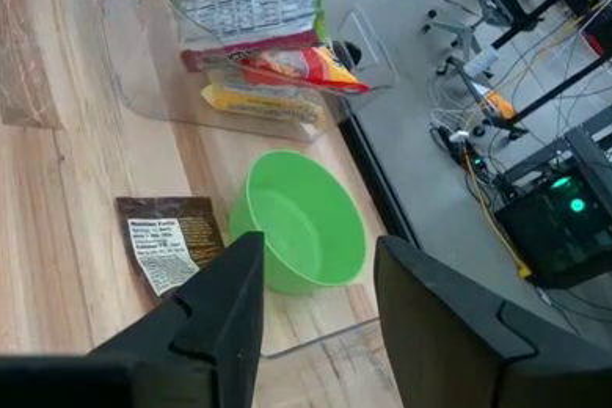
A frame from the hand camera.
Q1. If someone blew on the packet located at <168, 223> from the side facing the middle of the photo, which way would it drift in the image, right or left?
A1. left

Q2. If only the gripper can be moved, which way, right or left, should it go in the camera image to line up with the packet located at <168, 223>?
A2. left

